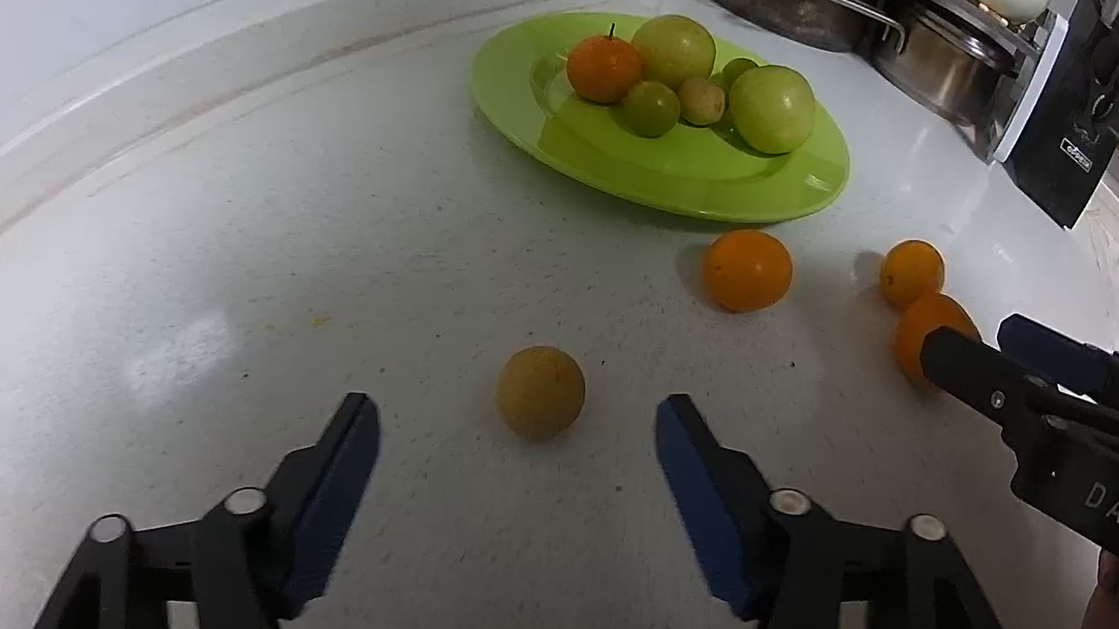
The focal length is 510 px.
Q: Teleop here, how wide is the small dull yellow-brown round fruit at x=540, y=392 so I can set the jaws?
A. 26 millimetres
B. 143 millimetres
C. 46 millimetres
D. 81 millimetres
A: A
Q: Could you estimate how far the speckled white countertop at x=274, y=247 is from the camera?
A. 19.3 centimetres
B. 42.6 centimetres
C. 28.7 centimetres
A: A
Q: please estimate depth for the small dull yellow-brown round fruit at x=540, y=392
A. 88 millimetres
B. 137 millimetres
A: B
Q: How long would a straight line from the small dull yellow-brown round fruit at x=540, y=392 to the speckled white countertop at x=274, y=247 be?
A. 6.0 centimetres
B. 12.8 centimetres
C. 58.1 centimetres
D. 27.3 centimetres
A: B
